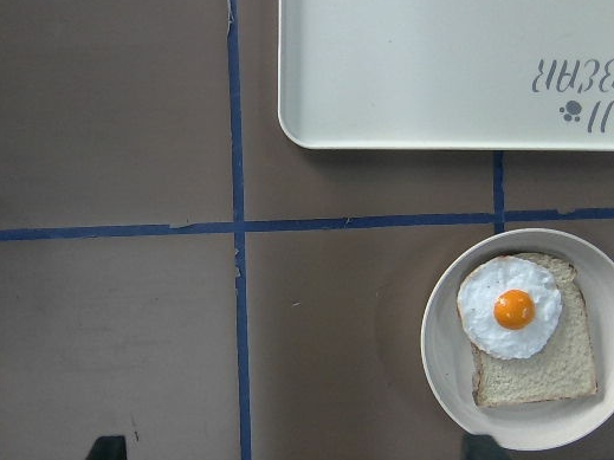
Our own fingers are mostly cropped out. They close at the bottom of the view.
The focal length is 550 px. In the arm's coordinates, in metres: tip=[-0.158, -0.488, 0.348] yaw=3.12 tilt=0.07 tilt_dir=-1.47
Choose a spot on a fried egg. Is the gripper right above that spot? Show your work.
Fried egg: pixel (508, 298)
Spot straight below the gripper: (263, 299)
Offset right in the picture ≈ 0.213 m
Offset up in the picture ≈ 0.003 m
Picture right, in the arm's axes = (cos(yaw), sin(yaw)) = (cos(3.12), sin(3.12)) = (-1.000, 0.022)
Picture up, in the arm's axes = (-sin(yaw), cos(yaw)) = (-0.022, -1.000)
Move = offset right × picture right + offset up × picture up = 0.213 × (-1.000, 0.022) + 0.003 × (-0.022, -1.000) = (-0.213, 0.002) m
Target = tip + move = (-0.158, -0.488) + (-0.213, 0.002) = (-0.371, -0.486) m
Length of the move = √((-0.213)² + 0.002²) = 0.213 m
Lined up (within 0.02 m)? 0.213 ≥ 0.02, so no
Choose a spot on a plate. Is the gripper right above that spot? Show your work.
Plate: pixel (547, 425)
Spot straight below the gripper: (263, 299)
Offset right in the picture ≈ 0.260 m
Offset up in the picture ≈ -0.118 m
Picture right, in the arm's axes = (cos(yaw), sin(yaw)) = (cos(3.12), sin(3.12)) = (-1.000, 0.022)
Picture up, in the arm's axes = (-sin(yaw), cos(yaw)) = (-0.022, -1.000)
Move = offset right × picture right + offset up × picture up = 0.260 × (-1.000, 0.022) + (-0.118) × (-0.022, -1.000) = (-0.257, 0.124) m
Target = tip + move = (-0.158, -0.488) + (-0.257, 0.124) = (-0.415, -0.364) m
Length of the move = √((-0.257)² + 0.124²) = 0.285 m
Lined up (within 0.02 m)? 0.285 ≥ 0.02, so no
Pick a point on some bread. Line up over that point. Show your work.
Bread: pixel (560, 371)
Spot straight below the gripper: (263, 299)
Offset right in the picture ≈ 0.267 m
Offset up in the picture ≈ -0.067 m
Picture right, in the arm's axes = (cos(yaw), sin(yaw)) = (cos(3.12), sin(3.12)) = (-1.000, 0.022)
Picture up, in the arm's axes = (-sin(yaw), cos(yaw)) = (-0.022, -1.000)
Move = offset right × picture right + offset up × picture up = 0.267 × (-1.000, 0.022) + (-0.067) × (-0.022, -1.000) = (-0.266, 0.073) m
Target = tip + move = (-0.158, -0.488) + (-0.266, 0.073) = (-0.424, -0.415) m
Length of the move = √((-0.266)² + 0.073²) = 0.276 m
Lined up before the move (within 0.02 m)? 0.276 ≥ 0.02, so no
